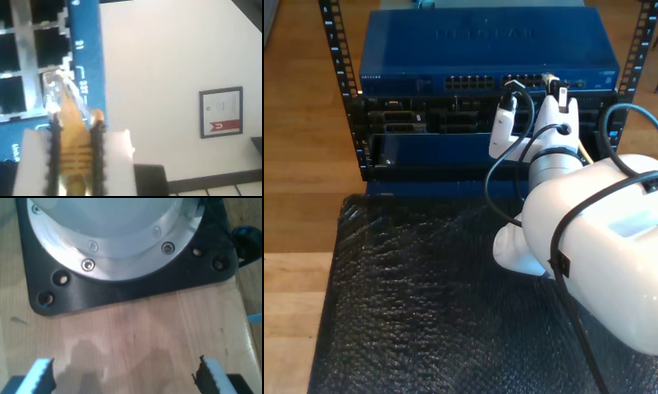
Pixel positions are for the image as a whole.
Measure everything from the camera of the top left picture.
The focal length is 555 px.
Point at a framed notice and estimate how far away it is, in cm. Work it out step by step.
Pixel: (221, 111)
Endpoints: (200, 113), (242, 111)
Span in pixels = √((242 − 200)² + (113 − 111)²) = 42 px
Actual span ≈ 31.2 cm
Distance = focal length × actual span ÷ span in pixels = 555 × 31.2 ÷ 42 = 412.3 cm
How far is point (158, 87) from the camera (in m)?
3.598
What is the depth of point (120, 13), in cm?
335.3
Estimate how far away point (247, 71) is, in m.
3.660
